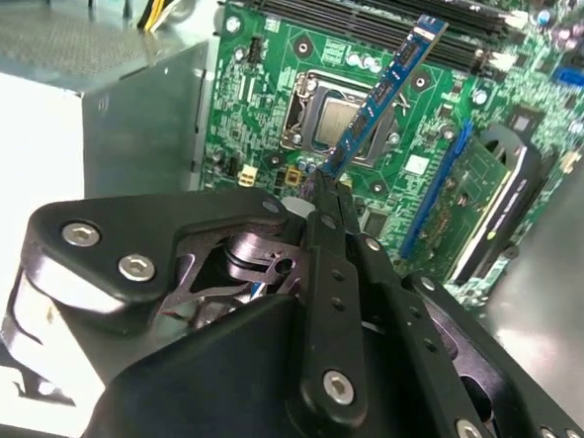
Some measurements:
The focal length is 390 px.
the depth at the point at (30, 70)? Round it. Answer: ~12 cm.
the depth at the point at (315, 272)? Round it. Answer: ~9 cm.
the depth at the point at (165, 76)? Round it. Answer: ~19 cm.
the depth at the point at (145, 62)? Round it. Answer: ~17 cm.
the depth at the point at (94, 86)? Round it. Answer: ~13 cm.
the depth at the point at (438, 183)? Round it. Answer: ~26 cm.
